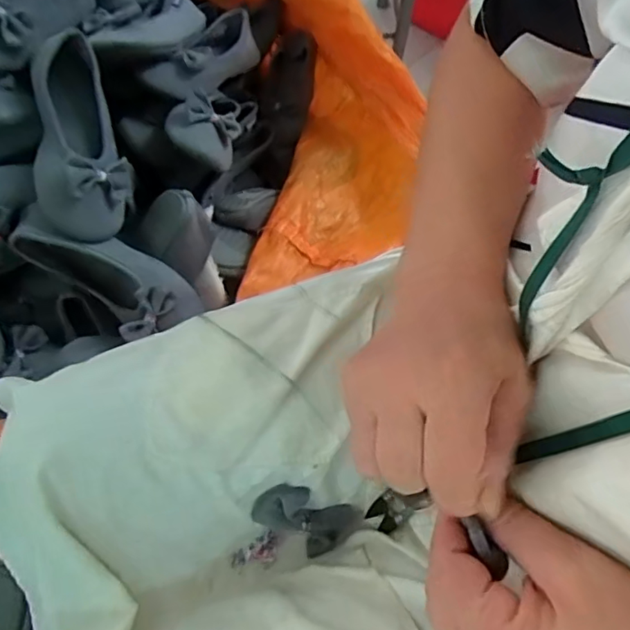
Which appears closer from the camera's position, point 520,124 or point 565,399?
point 565,399

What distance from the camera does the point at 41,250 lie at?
0.608 m

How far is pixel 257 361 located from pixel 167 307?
0.916 feet

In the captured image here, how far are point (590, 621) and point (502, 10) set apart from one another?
1.003 feet

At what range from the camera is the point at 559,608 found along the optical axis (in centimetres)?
21.4

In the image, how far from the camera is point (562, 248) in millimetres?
213

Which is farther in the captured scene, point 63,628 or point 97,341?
point 97,341

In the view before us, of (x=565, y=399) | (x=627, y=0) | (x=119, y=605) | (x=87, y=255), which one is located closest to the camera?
(x=627, y=0)

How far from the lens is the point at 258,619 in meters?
0.336

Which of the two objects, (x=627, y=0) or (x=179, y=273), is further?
(x=179, y=273)

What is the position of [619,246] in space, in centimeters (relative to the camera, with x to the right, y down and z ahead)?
(10.7, -2.4, 18.8)

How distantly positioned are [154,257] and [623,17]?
1.754 feet

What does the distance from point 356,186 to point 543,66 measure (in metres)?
0.515

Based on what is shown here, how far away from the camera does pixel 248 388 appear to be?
0.350 meters

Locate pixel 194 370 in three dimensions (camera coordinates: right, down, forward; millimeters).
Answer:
(-79, 36, 353)

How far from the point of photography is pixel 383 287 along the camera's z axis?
396 mm

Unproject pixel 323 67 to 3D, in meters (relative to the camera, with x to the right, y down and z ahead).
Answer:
(0.015, -0.442, 0.953)

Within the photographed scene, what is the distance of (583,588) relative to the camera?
217 millimetres

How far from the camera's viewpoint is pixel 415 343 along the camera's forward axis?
246 mm

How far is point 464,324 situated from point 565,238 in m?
0.055

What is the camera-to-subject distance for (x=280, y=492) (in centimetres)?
37.7

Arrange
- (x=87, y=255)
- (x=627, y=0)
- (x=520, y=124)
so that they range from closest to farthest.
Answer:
(x=627, y=0), (x=520, y=124), (x=87, y=255)

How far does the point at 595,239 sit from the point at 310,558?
0.310m
